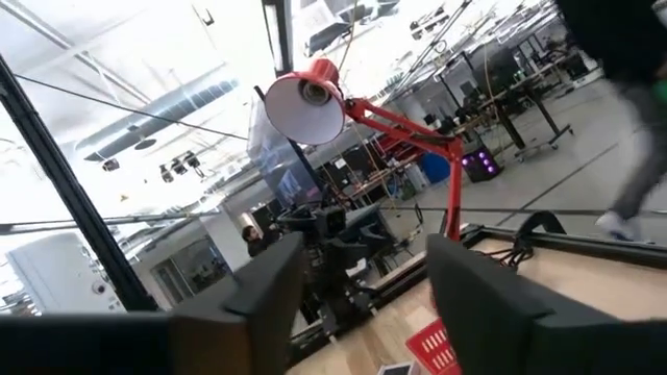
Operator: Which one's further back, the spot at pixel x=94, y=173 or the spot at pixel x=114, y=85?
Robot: spot at pixel x=94, y=173
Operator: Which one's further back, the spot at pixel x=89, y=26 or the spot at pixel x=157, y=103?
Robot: spot at pixel x=157, y=103
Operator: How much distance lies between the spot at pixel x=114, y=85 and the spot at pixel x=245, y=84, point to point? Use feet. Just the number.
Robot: 4.4
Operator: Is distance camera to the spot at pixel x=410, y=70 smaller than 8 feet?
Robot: No
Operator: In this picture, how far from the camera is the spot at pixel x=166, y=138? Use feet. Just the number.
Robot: 14.2
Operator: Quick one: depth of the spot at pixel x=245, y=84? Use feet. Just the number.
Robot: 13.2
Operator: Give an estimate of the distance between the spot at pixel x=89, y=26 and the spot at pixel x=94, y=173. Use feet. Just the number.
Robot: 6.7
